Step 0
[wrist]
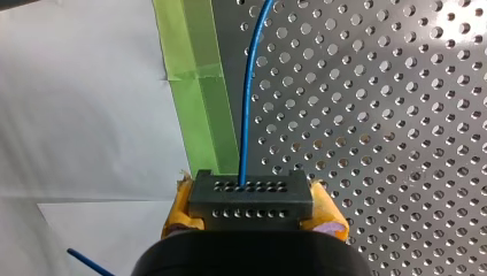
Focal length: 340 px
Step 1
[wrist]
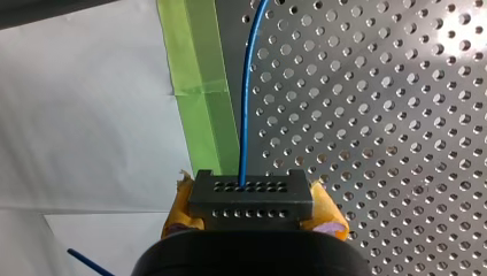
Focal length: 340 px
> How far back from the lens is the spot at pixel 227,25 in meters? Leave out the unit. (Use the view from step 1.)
0.298
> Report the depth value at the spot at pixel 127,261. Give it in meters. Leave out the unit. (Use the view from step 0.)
0.392
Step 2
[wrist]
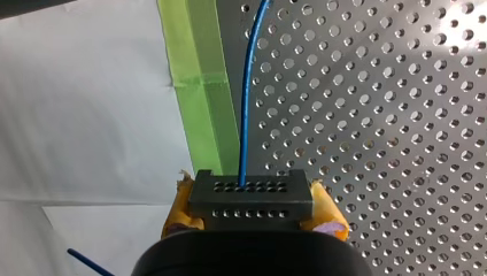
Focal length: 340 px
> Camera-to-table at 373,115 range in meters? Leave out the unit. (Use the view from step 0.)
0.300
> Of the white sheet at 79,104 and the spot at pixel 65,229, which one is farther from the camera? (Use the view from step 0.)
spot at pixel 65,229
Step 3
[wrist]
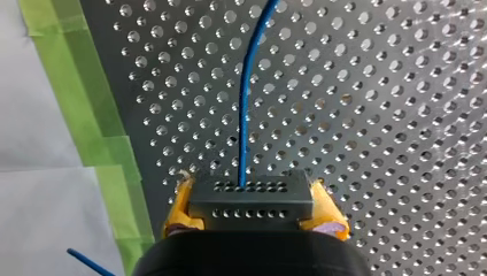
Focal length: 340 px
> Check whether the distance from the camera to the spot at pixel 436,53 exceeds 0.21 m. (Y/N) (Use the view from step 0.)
Y
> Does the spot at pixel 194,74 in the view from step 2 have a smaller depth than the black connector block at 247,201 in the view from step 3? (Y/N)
N
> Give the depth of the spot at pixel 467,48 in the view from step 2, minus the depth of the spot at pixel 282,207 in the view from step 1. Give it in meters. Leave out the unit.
0.162
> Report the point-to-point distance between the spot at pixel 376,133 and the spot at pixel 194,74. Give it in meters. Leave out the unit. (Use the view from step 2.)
0.170
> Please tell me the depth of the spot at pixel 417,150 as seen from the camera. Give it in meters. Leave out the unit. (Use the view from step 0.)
0.304
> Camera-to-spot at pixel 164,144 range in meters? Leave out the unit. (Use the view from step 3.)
0.312
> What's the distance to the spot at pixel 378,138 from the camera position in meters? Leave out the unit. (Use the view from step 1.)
0.312
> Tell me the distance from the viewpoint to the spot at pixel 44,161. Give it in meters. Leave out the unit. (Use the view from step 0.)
0.368
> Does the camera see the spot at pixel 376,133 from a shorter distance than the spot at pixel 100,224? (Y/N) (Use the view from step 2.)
Y
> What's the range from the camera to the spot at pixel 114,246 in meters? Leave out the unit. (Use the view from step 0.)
0.387
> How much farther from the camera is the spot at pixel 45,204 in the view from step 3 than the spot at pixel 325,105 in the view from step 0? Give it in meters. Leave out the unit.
0.050
